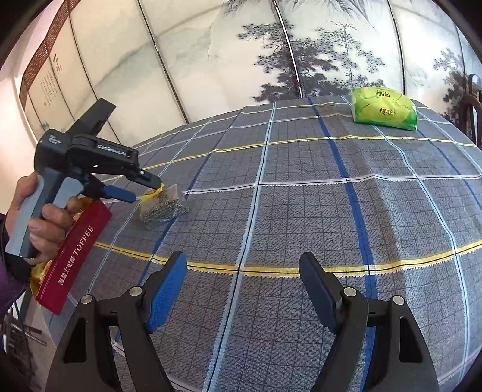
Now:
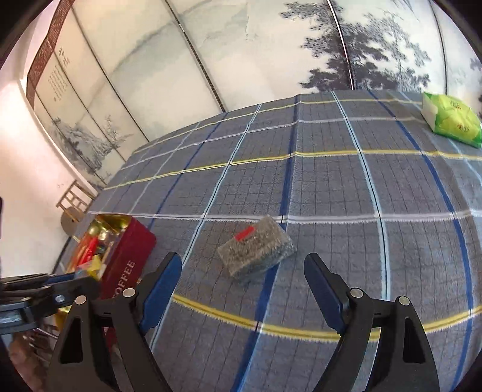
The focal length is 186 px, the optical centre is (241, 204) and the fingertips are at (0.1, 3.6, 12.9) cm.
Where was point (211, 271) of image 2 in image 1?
[137, 228]
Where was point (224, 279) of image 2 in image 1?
[142, 231]
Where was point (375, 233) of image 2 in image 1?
[250, 195]
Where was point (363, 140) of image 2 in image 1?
[274, 135]
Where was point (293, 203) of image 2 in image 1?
[198, 181]
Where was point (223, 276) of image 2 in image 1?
[142, 229]
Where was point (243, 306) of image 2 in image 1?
[148, 246]
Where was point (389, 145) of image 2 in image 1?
[298, 136]
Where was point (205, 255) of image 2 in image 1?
[134, 218]
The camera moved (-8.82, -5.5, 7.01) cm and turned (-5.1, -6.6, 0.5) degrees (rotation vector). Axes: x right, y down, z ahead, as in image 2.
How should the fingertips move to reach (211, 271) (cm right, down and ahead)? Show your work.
Match in image 1: (137, 228)
Lens distortion: large, but it has little effect on this depth
Without the rotation = (137, 228) rotated by (5.1, 6.6, -0.5) degrees = (164, 211)
Disparity in y = 211 - 271 = -60 px
Pixels from centre = 211 - 204 = 7 px
Depth = (focal length · move down - pixels from centre · move ahead) / disparity = (186 · (-5.5) - 7 · 7.01) / (-60) = (-1023 - 49.07) / (-60) = -1072.07 / (-60) = 17.9 cm
Right of the camera ≈ -3.1 cm
Down from the camera ≈ 6.7 cm
Offset = (right, down, depth) - fingertips = (-3.1, 6.7, 17.9) - (0.1, 3.6, 12.9) = (-3.2, 3.1, 5.0) cm
Between the fingers? no
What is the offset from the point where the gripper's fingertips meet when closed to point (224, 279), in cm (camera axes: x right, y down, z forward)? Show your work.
Match in image 1: (142, 231)
Lens distortion: large, but it has little effect on this depth
Without the rotation = (142, 231) rotated by (5.1, 6.6, -0.5) degrees = (169, 214)
Disparity in y = 214 - 279 = -65 px
Pixels from centre = 214 - 204 = 10 px
Depth = (focal length · move down - pixels from centre · move ahead) / disparity = (186 · (-5.5) - 10 · 7.01) / (-65) = (-1023 - 70.1) / (-65) = -1093.1 / (-65) = 16.8 cm
Right of the camera ≈ -1.6 cm
Down from the camera ≈ 7.2 cm
Offset = (right, down, depth) - fingertips = (-1.6, 7.2, 16.8) - (0.1, 3.6, 12.9) = (-1.7, 3.6, 3.9) cm
Between the fingers? no
